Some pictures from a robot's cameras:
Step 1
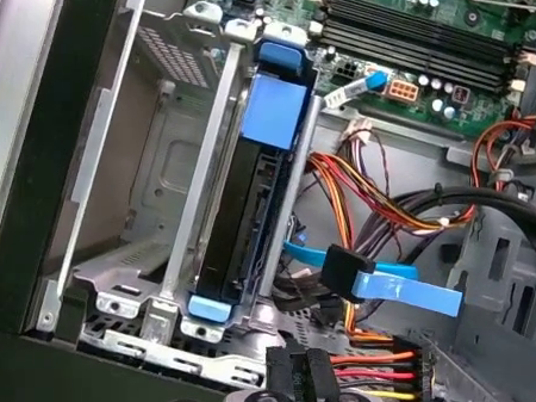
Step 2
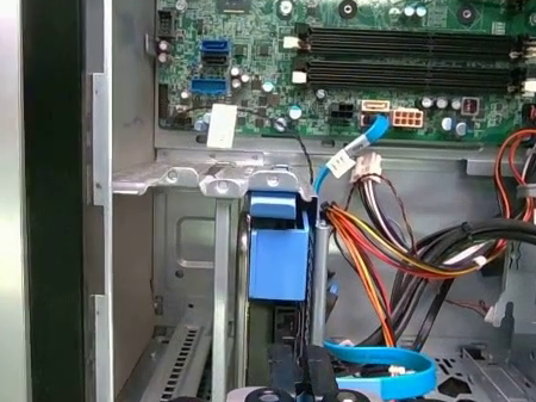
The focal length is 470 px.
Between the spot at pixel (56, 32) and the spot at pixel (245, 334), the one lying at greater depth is the spot at pixel (245, 334).
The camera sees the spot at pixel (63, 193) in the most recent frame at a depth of 0.154 m.
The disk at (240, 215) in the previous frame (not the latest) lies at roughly 0.193 m from the camera.
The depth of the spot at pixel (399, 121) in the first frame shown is 0.335 m.
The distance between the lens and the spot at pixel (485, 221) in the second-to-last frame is 0.288 m.
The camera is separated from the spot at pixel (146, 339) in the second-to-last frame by 0.193 m.
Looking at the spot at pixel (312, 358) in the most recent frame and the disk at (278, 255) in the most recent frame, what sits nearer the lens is the spot at pixel (312, 358) in the most recent frame.
